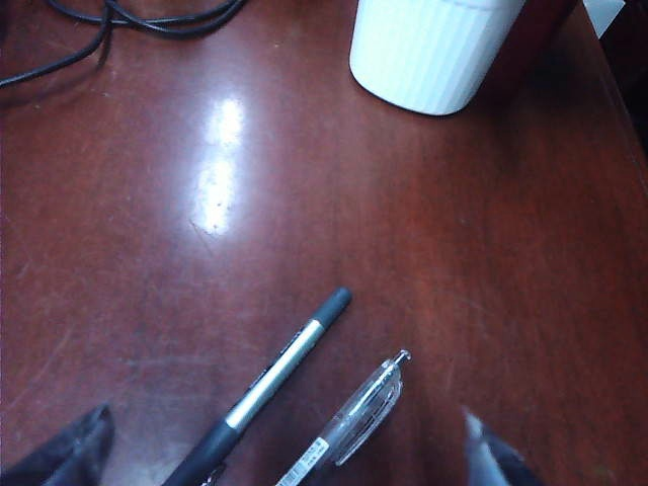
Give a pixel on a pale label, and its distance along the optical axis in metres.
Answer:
(305,462), 0.186 metres

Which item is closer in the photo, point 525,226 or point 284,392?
point 284,392

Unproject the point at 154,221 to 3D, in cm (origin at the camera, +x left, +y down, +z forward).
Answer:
(9.0, -1.2, 23.3)

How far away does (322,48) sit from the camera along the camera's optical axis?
31.4 cm

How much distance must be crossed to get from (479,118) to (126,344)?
24.7 cm

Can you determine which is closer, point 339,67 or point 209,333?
point 209,333

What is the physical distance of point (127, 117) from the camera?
0.860 ft

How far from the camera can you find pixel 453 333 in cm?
22.7

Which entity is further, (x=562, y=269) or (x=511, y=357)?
(x=562, y=269)

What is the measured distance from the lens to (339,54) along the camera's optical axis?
31.4 centimetres

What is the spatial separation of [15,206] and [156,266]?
0.077 metres

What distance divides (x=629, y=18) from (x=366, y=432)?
1.506 meters

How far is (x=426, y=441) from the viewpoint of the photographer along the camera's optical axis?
7.90 inches

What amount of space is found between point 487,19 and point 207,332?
8.20 inches

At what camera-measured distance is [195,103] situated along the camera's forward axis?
274 millimetres

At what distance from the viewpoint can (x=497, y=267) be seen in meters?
0.250

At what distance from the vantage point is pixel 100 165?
244 millimetres

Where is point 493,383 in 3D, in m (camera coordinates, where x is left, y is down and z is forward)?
(-0.076, 0.066, 0.218)

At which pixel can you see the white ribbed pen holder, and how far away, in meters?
(431, 56), 0.257 meters
